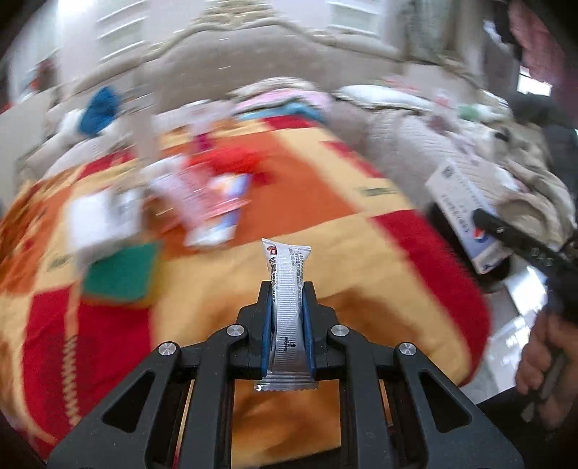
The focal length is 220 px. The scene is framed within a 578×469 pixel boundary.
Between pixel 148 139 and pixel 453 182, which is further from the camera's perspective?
pixel 148 139

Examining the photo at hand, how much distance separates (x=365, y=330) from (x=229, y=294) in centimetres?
12.3

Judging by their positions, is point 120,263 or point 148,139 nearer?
point 120,263

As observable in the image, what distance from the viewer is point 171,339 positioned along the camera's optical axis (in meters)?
0.156

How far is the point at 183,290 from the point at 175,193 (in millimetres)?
104

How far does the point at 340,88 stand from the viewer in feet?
4.858

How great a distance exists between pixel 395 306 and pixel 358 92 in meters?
1.605

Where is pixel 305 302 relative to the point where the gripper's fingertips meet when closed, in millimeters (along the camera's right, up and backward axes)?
(9, 4, 30)

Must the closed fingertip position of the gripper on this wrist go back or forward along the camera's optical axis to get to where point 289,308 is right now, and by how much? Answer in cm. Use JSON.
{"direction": "back", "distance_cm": 3.0}

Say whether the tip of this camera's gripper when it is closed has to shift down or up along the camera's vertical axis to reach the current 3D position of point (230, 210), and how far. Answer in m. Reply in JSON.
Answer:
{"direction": "up", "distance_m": 0.063}

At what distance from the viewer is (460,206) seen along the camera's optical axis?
0.594ft

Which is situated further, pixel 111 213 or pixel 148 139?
pixel 148 139

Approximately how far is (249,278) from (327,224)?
10.9 cm

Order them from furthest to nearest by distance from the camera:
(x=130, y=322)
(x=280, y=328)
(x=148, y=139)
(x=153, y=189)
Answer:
(x=148, y=139), (x=153, y=189), (x=130, y=322), (x=280, y=328)

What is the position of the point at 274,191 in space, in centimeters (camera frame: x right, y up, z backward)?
(-1.5, 6.1, -30.3)

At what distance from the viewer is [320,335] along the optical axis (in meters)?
0.080

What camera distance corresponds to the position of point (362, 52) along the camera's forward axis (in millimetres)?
1304

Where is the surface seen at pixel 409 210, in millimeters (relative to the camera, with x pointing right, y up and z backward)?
(180, 38, -290)

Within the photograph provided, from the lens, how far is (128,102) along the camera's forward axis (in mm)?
268

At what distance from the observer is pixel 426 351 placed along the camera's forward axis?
5.79 inches

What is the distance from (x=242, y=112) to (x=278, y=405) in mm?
1118

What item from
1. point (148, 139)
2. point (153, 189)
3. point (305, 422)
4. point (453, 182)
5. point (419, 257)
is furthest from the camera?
point (148, 139)

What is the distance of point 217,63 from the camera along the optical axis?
112.0 centimetres

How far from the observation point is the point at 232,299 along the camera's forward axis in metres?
0.190

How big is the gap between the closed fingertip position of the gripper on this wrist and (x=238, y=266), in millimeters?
98

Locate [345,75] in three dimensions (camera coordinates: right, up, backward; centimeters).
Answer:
(48.0, 130.2, -141.5)

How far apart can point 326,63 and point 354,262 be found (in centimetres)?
174.8
